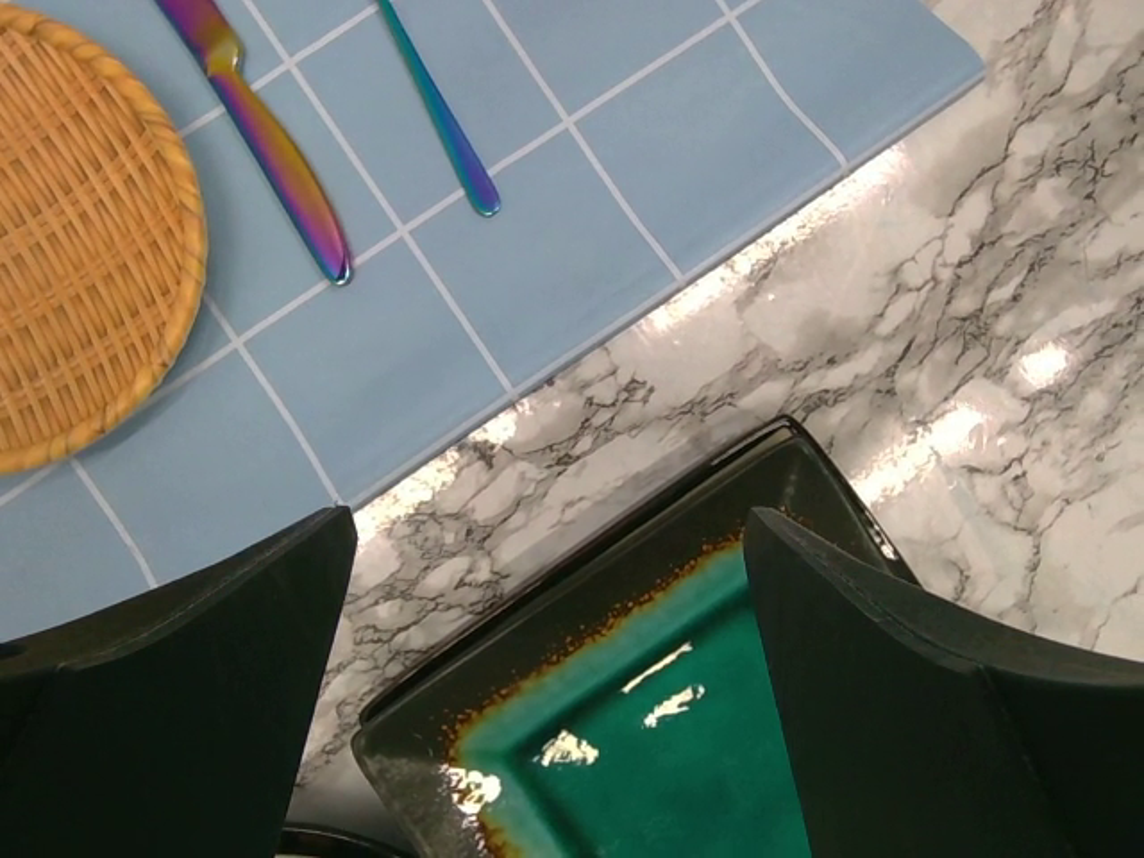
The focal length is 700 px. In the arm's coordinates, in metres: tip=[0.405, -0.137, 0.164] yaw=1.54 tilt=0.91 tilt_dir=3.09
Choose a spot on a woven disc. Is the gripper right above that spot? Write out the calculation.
Woven disc: at (100, 204)
Where the gripper would land: (552, 495)
Gap right in the image ≈ -0.177 m
Gap up in the image ≈ 0.115 m
Image right, in the arm's axes = (cos(yaw), sin(yaw)) = (cos(1.54), sin(1.54)) = (0.031, 1.000)
Image up, in the arm's axes = (-sin(yaw), cos(yaw)) = (-1.000, 0.031)
Move = gap right × image right + gap up × image up = -0.177 × (0.031, 1.000) + 0.115 × (-1.000, 0.031) = (-0.120, -0.173) m
Target = tip + move = (0.405, -0.137) + (-0.120, -0.173) = (0.285, -0.310) m
Length of the move = √((-0.120)² + (-0.173)²) = 0.211 m
Lined up (within 0.02 m)? 0.211 ≥ 0.02, so no
